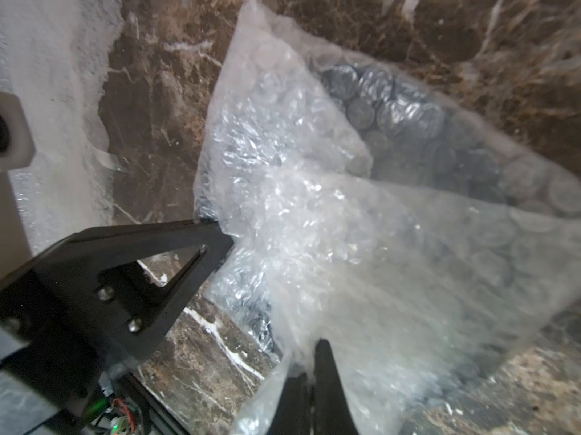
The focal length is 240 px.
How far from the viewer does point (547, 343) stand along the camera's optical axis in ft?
0.280

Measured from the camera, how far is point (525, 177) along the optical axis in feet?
0.260

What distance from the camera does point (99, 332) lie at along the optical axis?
126 mm

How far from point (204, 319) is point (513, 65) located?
24.2 centimetres

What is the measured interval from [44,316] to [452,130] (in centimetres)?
17.8

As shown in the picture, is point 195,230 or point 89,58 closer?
point 195,230

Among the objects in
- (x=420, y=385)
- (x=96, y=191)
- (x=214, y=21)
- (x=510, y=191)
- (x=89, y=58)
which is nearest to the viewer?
(x=510, y=191)

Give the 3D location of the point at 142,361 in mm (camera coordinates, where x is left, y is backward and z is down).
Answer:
(77, -137, 71)

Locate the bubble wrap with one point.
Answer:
(361,233)

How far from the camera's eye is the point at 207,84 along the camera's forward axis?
156 mm

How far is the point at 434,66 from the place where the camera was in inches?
3.47

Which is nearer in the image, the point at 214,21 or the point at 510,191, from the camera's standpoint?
the point at 510,191

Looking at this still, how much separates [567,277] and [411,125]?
75 millimetres

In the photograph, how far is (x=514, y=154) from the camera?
0.262 ft

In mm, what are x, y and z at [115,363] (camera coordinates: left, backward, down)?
(87, -132, 69)

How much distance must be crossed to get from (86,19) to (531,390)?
353mm

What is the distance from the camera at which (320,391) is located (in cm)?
6.8

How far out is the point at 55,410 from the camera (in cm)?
10.3
